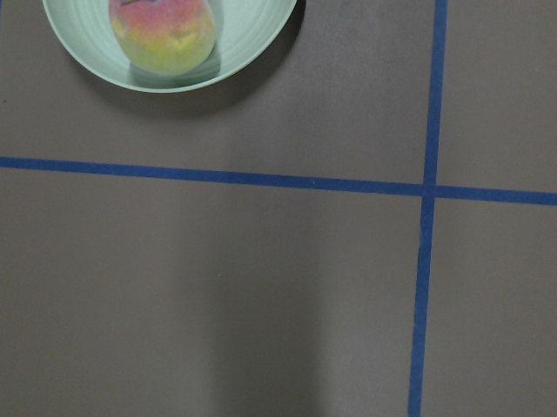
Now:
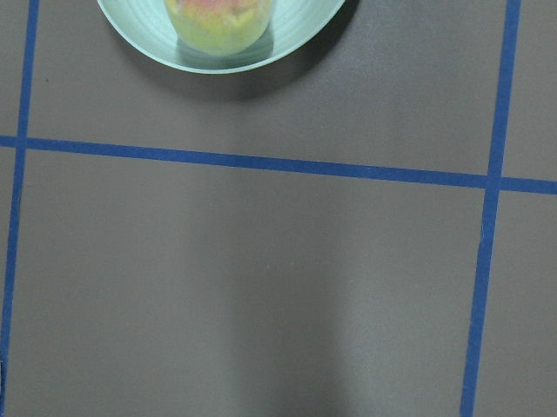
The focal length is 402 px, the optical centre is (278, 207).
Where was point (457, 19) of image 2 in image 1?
[389, 41]
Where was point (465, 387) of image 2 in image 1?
[412, 387]
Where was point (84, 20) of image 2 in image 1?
[41, 44]
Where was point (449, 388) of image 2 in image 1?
[397, 390]
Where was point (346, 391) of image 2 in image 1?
[299, 397]
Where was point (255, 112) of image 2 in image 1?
[205, 129]
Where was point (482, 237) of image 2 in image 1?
[421, 242]
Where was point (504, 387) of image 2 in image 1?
[448, 385]
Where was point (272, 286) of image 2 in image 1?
[225, 296]
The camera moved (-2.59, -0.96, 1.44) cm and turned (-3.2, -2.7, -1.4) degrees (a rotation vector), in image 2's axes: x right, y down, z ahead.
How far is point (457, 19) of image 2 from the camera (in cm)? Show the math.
Match in image 1: (389, 41)
Lens distortion: small
Corrected for the turn = (389, 41) rotated by (3.2, 2.7, 1.4) degrees = (417, 15)
Shift in x = 417 − 457 = -40 px
Pixels from centre = 417 − 278 = 139 px
Depth = (focal length × move right − pixels from centre × move ahead) ÷ shift = (402 × (-2.59) − 139 × 1.44) ÷ (-40) = (-1041.18 − 200.16) ÷ (-40) = -1241.34 ÷ (-40) = 31.0 cm
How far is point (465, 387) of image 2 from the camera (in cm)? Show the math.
Match in image 1: (412, 387)
Lens distortion: small
Corrected for the turn = (412, 387) rotated by (3.2, 2.7, 1.4) degrees = (426, 367)
Shift in x = 426 − 465 = -39 px
Pixels from centre = 426 − 278 = 148 px
Depth = (focal length × move right − pixels from centre × move ahead) ÷ shift = (402 × (-2.59) − 148 × 1.44) ÷ (-39) = (-1041.18 − 213.12) ÷ (-39) = -1254.3 ÷ (-39) = 32.2 cm
